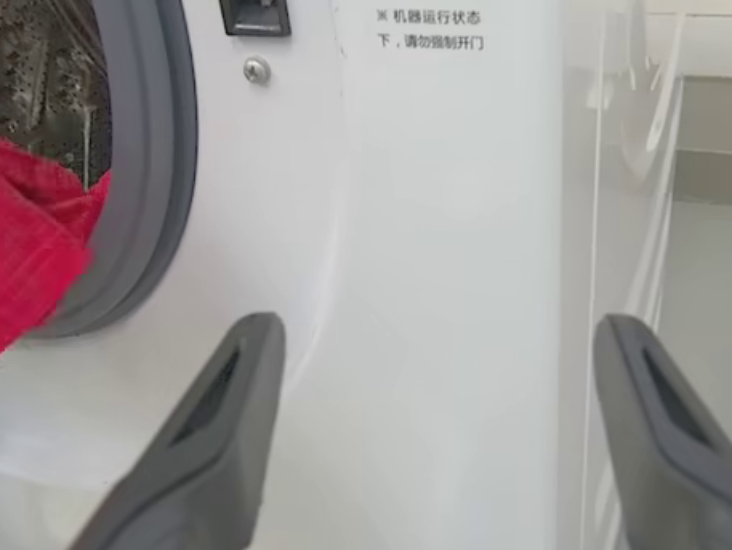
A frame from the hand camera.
[request] Range to the spot at 292,202 (centimetres)? Answer in a sentence.
[reply] The depth of the spot at 292,202 is 27.7cm.
[request] Range to the spot at 362,340 (centimetres)? Answer in a sentence.
[reply] Relative to the camera, the spot at 362,340 sits at a depth of 27.6cm.
[request] How far does the spot at 292,103 lie from the point of view of this shot (centimetres)? Answer in a sentence.
[reply] From the look of it, the spot at 292,103 is 25.5cm from the camera.
[request] Report the depth value at the spot at 719,190. Report lengths in centimetres. Answer in a sentence.
[reply] The camera's distance to the spot at 719,190 comes out to 101.3cm.
[request] From the camera's point of view, is the spot at 676,438 or the spot at 74,486 farther away? Answer in a sentence.
[reply] Comparing the spot at 74,486 with the spot at 676,438, the object at greater depth is the spot at 74,486.
